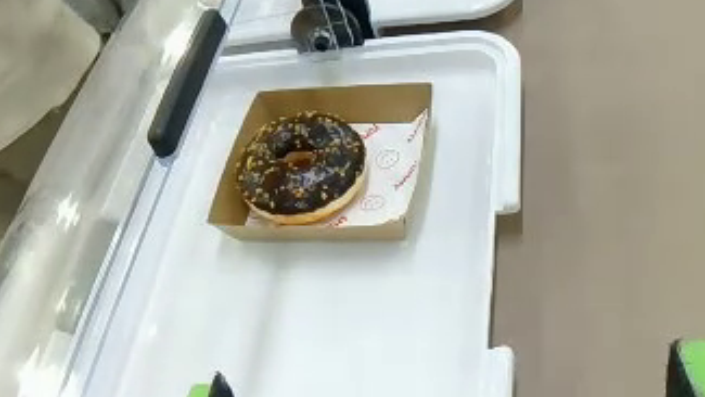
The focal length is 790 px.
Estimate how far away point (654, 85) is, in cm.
56.8
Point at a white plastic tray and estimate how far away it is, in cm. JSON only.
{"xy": [361, 365], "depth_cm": 45.8}
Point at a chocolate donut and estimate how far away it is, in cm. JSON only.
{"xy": [302, 161], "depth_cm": 55.1}
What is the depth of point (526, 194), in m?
0.525
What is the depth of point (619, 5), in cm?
64.0
